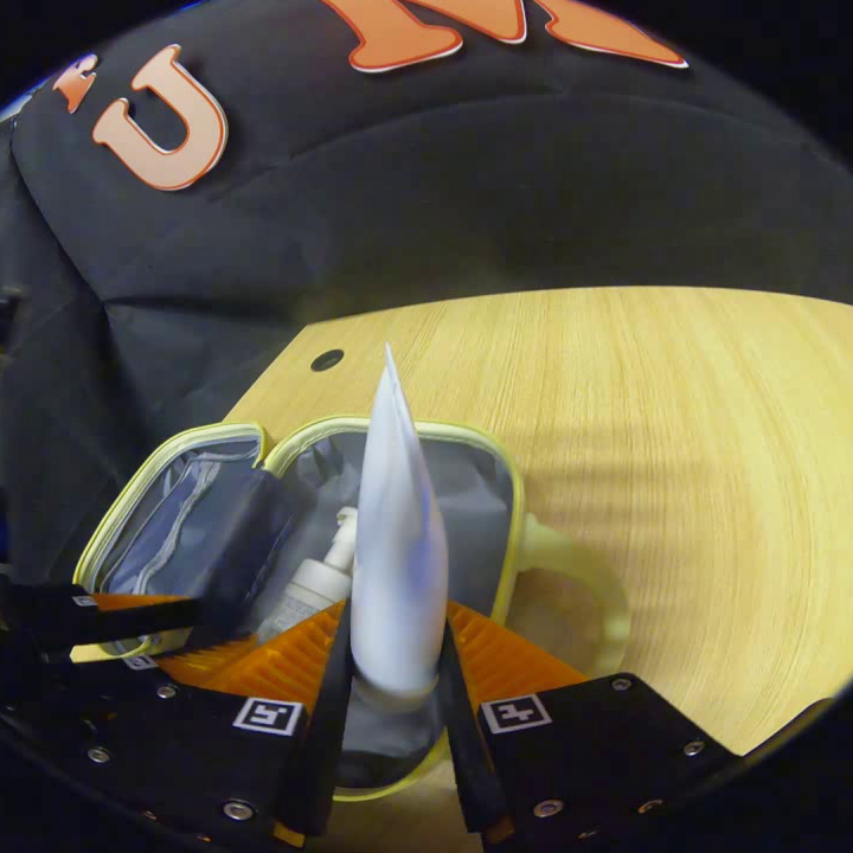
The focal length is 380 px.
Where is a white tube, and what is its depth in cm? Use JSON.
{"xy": [401, 531], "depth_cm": 10.5}
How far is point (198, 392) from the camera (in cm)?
74.6
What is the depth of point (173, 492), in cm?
36.8
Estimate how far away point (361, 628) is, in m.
0.11
